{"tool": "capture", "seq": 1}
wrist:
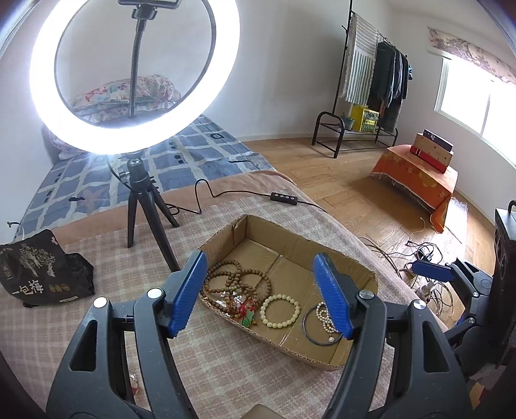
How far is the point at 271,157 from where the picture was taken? 1.58 metres
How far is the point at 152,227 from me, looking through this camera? 0.27 metres
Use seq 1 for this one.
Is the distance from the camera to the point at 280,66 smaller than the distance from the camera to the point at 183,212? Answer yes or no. no
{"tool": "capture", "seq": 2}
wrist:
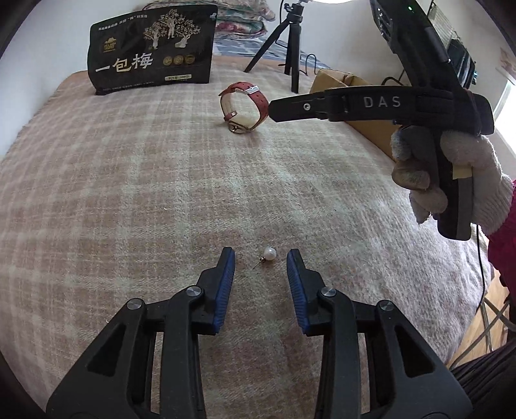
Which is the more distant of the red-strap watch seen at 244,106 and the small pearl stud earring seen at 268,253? the red-strap watch
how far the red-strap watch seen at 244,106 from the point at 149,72 0.19 metres
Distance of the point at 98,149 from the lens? 0.16 metres
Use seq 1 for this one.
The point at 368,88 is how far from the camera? 1.62 metres
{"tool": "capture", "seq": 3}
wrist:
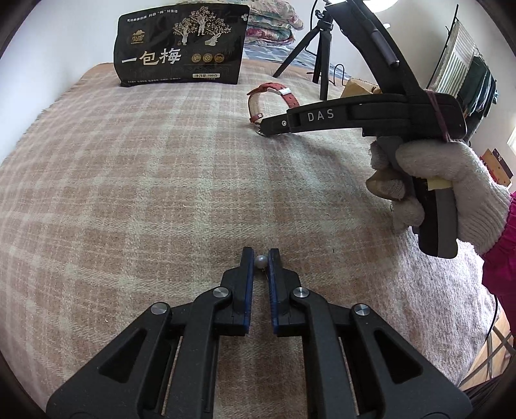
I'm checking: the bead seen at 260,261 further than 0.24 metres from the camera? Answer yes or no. no
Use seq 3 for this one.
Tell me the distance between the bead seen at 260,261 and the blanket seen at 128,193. 0.11 metres
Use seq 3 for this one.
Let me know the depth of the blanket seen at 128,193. 0.13 metres
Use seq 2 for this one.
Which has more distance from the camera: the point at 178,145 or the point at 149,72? the point at 149,72
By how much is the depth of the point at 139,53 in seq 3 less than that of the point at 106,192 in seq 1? 0.26 metres
